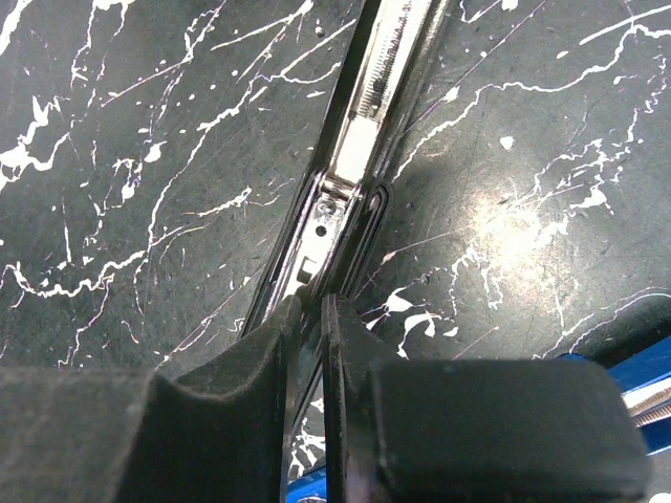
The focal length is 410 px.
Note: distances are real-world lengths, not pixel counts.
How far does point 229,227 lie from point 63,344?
11.4 cm

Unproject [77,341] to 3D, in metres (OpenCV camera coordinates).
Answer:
(-0.132, 0.044, 0.208)

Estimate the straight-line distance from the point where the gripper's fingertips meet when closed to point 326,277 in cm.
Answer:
1.7

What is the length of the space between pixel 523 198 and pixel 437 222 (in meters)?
0.032

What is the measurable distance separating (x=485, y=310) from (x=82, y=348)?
0.195 m

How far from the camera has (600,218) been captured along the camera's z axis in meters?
0.148

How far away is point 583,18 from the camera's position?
13.9 cm

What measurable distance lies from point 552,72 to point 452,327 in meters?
0.100

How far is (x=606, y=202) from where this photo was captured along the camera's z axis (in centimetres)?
14.7

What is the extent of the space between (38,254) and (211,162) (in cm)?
10.7

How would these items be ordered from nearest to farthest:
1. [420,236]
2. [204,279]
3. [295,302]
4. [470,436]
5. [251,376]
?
[470,436]
[251,376]
[295,302]
[420,236]
[204,279]

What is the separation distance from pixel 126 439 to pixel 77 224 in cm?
20.1

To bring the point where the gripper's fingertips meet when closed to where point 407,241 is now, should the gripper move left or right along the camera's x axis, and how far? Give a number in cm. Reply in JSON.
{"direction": "right", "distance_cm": 3.6}

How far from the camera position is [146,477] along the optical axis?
33mm

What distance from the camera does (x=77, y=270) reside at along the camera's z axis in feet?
0.659

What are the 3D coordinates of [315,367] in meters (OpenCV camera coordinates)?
(-0.009, 0.048, 0.175)

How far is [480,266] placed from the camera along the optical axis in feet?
0.523

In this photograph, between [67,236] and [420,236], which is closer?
[420,236]

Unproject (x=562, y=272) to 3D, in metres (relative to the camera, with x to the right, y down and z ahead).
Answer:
(0.085, 0.007, 0.153)

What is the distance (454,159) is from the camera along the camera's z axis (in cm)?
15.5

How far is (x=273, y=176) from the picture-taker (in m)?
0.172

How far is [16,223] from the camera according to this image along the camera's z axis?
20.4cm

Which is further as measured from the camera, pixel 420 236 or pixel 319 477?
pixel 319 477

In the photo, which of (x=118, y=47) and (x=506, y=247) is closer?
(x=506, y=247)

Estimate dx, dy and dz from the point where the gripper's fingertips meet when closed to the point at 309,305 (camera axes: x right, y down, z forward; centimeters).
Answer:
(-0.2, 0.3, 1.6)

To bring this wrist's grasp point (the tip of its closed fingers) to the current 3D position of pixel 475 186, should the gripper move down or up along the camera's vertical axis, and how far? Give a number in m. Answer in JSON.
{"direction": "up", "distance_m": 0.043}

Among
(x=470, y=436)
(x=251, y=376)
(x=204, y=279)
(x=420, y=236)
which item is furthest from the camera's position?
(x=204, y=279)
